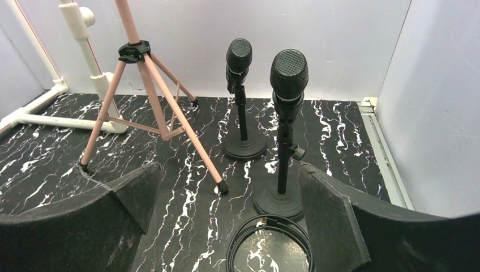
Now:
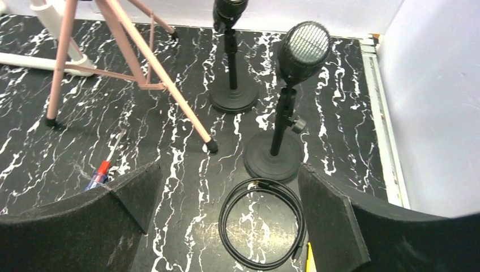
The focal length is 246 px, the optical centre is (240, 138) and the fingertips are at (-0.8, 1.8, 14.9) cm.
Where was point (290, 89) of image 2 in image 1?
[287, 119]
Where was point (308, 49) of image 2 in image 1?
[289, 65]
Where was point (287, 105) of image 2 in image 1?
[286, 133]
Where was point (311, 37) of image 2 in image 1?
[290, 58]
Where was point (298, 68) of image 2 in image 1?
[283, 83]
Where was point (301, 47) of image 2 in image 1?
[283, 65]
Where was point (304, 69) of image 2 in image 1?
[290, 85]
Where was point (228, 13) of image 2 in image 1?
[236, 68]
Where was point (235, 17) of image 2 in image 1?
[242, 72]
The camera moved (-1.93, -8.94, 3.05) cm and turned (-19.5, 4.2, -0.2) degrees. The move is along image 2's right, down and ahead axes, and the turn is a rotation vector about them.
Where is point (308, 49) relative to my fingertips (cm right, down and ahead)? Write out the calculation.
Same point in image 1: (289, 65)
Lens distortion: small
With the camera's turn undone = (289, 65) rotated by (19.5, -4.2, 0.2) degrees = (278, -39)
Parallax in y = -39 - 49 = -88 px
Pixels from centre = -39 - 138 = -177 px
Depth = (focal length * move down - pixels from centre * move ahead) / parallax = (246 * (-8.94) - (-177) * 3.05) / (-88) = (-2199.24 - (-539.85)) / (-88) = -1659.39 / (-88) = 18.9 cm
Right of the camera = (x - centre x) * depth / focal length = (308 - 240) * 18.9 / 246 = 5.2 cm
Down from the camera = (y - centre y) * depth / focal length = (49 - 138) * 18.9 / 246 = -6.8 cm
Offset = (right, down, depth) - fingertips = (5.2, -6.8, 18.9) - (-0.8, 1.8, 14.9) = (6.0, -8.6, 4.0) cm
Between the fingers? no
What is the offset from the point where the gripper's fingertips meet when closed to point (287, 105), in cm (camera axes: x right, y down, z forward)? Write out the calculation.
Same point in image 1: (286, 133)
Lens distortion: small
With the camera's turn undone = (286, 133) rotated by (19.5, -4.2, 0.2) degrees = (270, 46)
Parallax in y = 46 - 105 = -59 px
Pixels from centre = 46 - 138 = -92 px
Depth = (focal length * move down - pixels from centre * move ahead) / parallax = (246 * (-8.94) - (-92) * 3.05) / (-59) = (-2199.24 - (-280.6)) / (-59) = -1918.64 / (-59) = 32.5 cm
Right of the camera = (x - centre x) * depth / focal length = (287 - 240) * 32.5 / 246 = 6.2 cm
Down from the camera = (y - centre y) * depth / focal length = (105 - 138) * 32.5 / 246 = -4.4 cm
Offset = (right, down, depth) - fingertips = (6.2, -4.4, 32.5) - (-0.8, 1.8, 14.9) = (7.0, -6.2, 17.6) cm
Between the fingers? no
